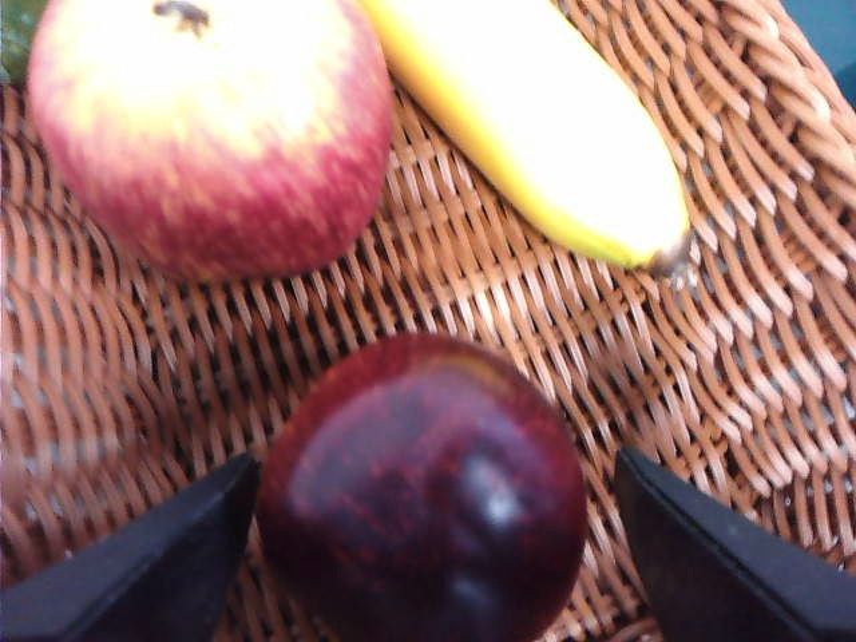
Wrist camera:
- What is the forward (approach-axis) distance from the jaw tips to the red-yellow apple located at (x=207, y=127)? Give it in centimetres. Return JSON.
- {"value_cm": 0.6}
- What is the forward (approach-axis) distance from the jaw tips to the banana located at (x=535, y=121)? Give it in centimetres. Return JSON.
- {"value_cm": 4.1}
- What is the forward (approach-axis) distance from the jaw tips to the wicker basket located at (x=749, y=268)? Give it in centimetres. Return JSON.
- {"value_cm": 3.6}
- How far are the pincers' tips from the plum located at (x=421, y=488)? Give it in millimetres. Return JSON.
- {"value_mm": 28}
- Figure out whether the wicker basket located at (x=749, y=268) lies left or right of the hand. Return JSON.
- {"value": "right"}
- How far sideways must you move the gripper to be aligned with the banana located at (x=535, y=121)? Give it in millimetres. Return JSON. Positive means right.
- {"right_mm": 21}
